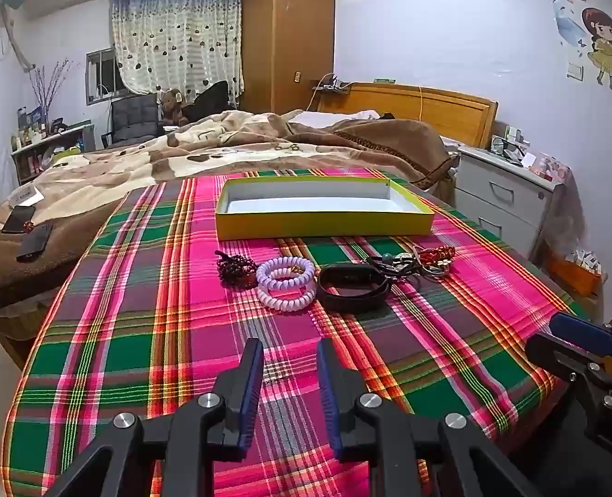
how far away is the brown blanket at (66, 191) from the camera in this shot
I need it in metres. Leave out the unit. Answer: 0.634
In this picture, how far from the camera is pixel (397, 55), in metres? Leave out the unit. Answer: 1.503
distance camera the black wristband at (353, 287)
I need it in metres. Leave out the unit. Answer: 0.257
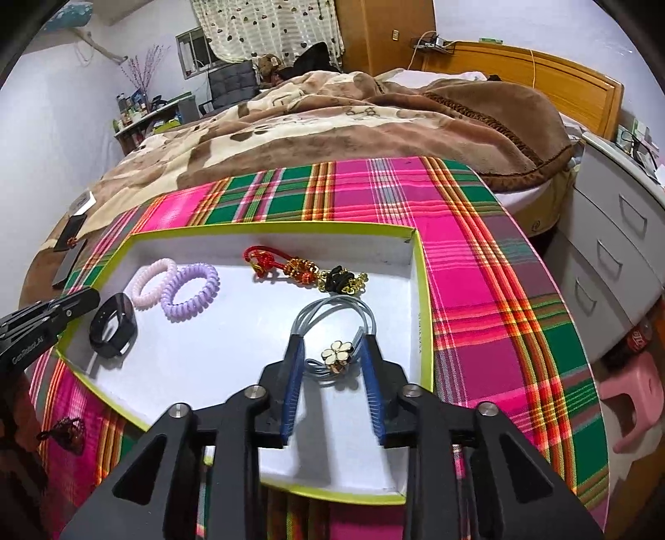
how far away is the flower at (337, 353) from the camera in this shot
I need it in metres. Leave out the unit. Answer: 0.129
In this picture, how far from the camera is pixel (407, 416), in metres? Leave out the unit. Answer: 0.071
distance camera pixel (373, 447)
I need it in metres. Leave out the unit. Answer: 0.103
